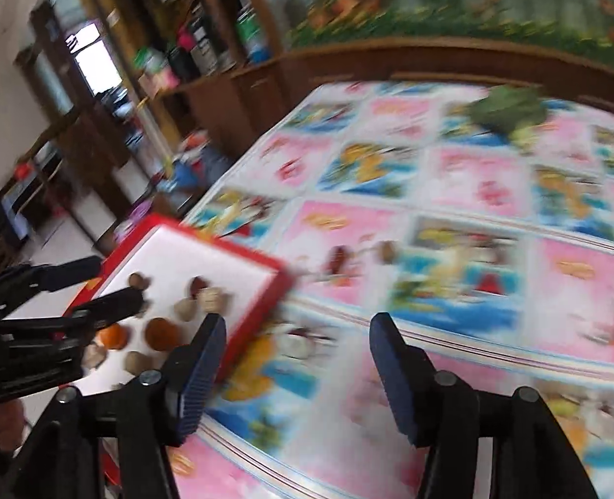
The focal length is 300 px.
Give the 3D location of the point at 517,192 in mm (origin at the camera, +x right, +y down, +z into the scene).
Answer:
(258, -67, 299)

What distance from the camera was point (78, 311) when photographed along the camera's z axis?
128 mm

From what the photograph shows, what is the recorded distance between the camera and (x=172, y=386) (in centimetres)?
7.6

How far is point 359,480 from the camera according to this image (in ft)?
0.542

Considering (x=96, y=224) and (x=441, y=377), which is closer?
(x=441, y=377)

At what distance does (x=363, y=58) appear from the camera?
111.2 centimetres

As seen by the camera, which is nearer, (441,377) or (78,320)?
(441,377)

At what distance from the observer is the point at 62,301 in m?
1.706

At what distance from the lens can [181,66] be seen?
138.3 cm

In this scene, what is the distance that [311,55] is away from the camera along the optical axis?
120.0 cm

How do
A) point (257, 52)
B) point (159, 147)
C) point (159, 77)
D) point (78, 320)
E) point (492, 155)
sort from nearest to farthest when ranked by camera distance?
point (78, 320), point (492, 155), point (257, 52), point (159, 77), point (159, 147)

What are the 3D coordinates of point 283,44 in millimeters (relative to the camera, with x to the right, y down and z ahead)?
(-107, -1025, 1260)

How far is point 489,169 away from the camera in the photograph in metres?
0.338

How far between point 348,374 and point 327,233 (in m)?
0.165

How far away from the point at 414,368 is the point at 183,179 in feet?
6.080

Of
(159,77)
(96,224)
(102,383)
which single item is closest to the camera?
(102,383)

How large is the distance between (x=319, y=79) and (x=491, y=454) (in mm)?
1501

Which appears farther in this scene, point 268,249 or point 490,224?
point 268,249

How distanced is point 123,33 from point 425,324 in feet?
7.477

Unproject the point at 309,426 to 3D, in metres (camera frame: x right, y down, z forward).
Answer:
(0.003, 0.137, 0.205)

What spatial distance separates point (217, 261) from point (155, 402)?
27.6 centimetres

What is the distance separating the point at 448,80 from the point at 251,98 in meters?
0.966

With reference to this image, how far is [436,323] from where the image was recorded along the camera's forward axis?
235 mm
